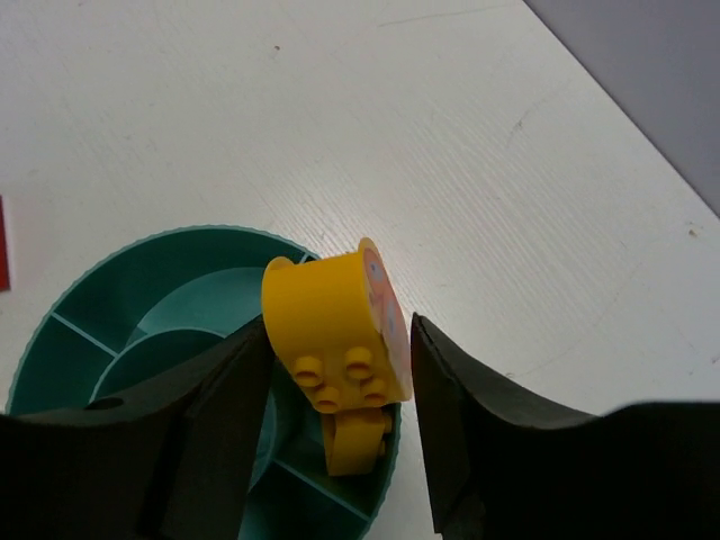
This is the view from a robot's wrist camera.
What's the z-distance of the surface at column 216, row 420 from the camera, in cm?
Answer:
9.4 cm
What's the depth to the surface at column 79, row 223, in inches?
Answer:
10.8 in
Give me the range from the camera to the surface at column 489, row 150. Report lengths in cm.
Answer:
29.2 cm
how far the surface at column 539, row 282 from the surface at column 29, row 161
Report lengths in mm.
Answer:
335 mm
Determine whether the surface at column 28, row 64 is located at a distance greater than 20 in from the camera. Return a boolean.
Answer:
False
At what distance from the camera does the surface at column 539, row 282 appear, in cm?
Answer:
27.6 cm
